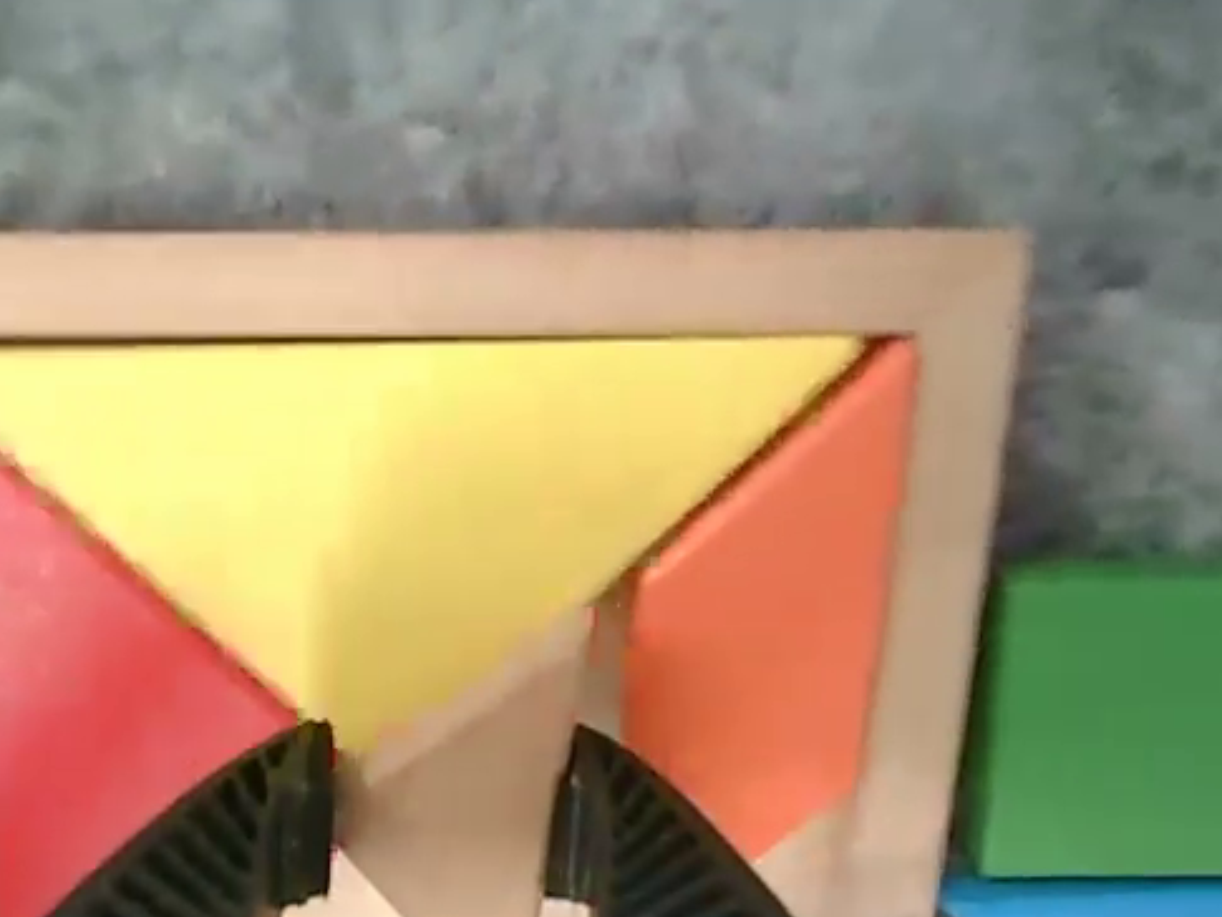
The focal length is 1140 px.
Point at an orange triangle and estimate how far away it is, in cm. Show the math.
Position in the image: (762, 636)
Endpoints: (637, 572), (886, 610)
Apparent size = sqrt((886 - 637)^2 + (610 - 572)^2) = 252 px
Physical size ≈ 2.7 cm
Depth = focal length * physical size / apparent size = 1140 * 2.7 / 252 = 12.2 cm
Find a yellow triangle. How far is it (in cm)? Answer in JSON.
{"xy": [384, 487], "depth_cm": 12.1}
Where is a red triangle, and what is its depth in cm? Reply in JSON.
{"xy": [56, 666], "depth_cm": 13.0}
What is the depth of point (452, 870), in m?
0.13
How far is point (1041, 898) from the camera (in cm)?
13.1
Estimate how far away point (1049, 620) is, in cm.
12.1
